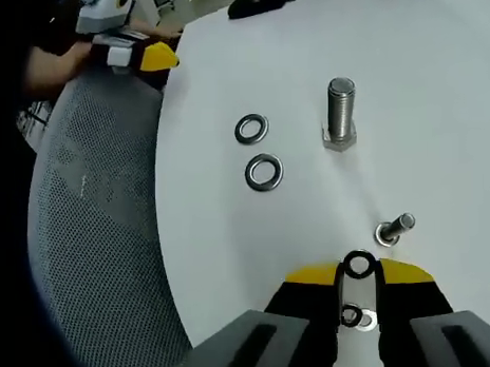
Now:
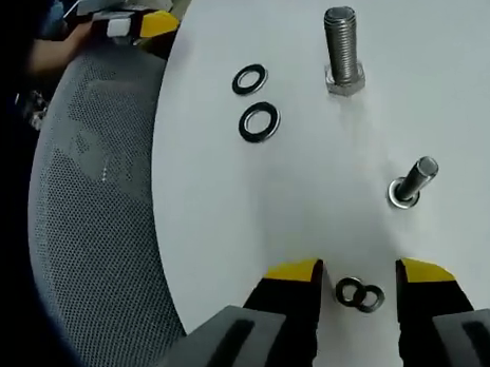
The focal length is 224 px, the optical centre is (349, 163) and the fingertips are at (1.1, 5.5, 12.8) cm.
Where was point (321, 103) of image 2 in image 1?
[317, 155]
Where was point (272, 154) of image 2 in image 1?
[277, 202]
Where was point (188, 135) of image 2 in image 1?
[193, 177]
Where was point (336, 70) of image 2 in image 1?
[332, 129]
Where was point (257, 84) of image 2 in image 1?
[259, 135]
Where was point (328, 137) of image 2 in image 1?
[326, 188]
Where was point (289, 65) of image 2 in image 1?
[288, 117]
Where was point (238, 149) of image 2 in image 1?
[245, 195]
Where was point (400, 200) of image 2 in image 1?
[384, 240]
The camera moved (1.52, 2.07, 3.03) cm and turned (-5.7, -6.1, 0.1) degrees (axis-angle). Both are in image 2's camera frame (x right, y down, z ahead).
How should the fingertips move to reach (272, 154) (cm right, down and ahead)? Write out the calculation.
Same point in image 1: (277, 202)
Lens distortion: small
Corrected for the turn = (277, 202) rotated by (5.7, 6.1, -0.1) degrees = (303, 179)
Parallax in x = 303 − 272 = 31 px
Pixels from centre = 303 − 349 = -46 px
Depth = (focal length × move right − pixels from centre × move ahead) / parallax = (224 × 1.52 − (-46) × 3.03) / 31 = (340.48 − (-139.38)) / 31 = 479.86 / 31 = 15.5 cm
Right of the camera ≈ -5.5 cm
Down from the camera ≈ -0.7 cm
Offset = (right, down, depth) − fingertips = (-5.5, -0.7, 15.5) − (1.1, 5.5, 12.8) = (-6.6, -6.2, 2.7) cm
Between the fingers? no
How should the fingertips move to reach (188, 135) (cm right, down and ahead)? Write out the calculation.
Same point in image 1: (193, 177)
Lens distortion: too large to triangulate
Depth ≈ 16.7 cm
Right of the camera ≈ -14.9 cm
Down from the camera ≈ -2.6 cm
Offset = (right, down, depth) − fingertips = (-14.9, -2.6, 16.7) − (1.1, 5.5, 12.8) = (-16.0, -8.1, 3.9) cm
Between the fingers? no
